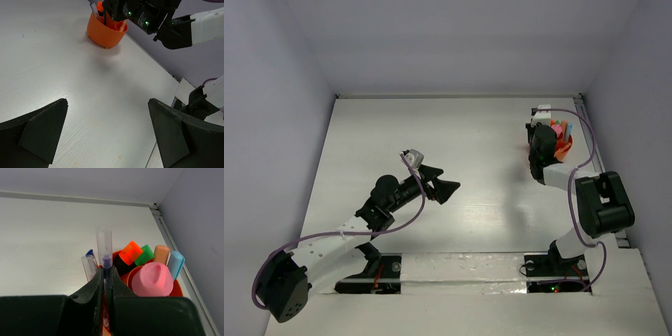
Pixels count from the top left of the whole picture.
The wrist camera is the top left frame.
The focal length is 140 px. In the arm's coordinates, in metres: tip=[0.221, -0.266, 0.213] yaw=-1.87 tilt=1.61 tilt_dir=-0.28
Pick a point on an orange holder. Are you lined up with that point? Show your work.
Orange holder: at (105, 35)
Where the gripper would land if lowered vertically: (69, 151)
Error right in the image ≈ 0.035 m
Error up in the image ≈ 0.380 m
Image right, in the arm's axes = (cos(yaw), sin(yaw)) = (cos(-1.87), sin(-1.87)) = (-0.295, -0.956)
Image up, in the arm's axes = (-sin(yaw), cos(yaw)) = (0.956, -0.295)
Move = error right × image right + error up × image up = 0.035 × (-0.295, -0.956) + 0.380 × (0.956, -0.295) = (0.353, -0.146) m
New position = tip + move = (0.221, -0.266) + (0.353, -0.146) = (0.574, -0.412) m
Distance to move = √(0.353² + (-0.146)²) = 0.382 m
Lined up (within 0.02 m)? 0.382 ≥ 0.02, so no
